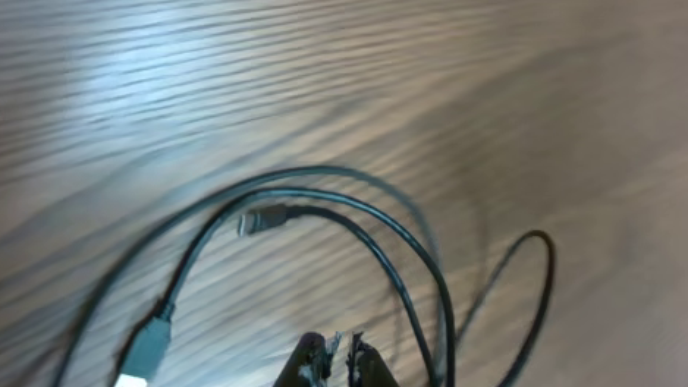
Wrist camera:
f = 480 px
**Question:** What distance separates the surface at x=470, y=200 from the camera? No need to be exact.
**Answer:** 31 centimetres

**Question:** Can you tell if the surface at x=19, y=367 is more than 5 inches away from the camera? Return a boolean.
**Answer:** true

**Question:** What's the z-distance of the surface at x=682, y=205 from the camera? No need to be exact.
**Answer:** 45 centimetres

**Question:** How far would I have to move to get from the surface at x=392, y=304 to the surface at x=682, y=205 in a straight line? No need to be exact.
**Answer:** 34 centimetres

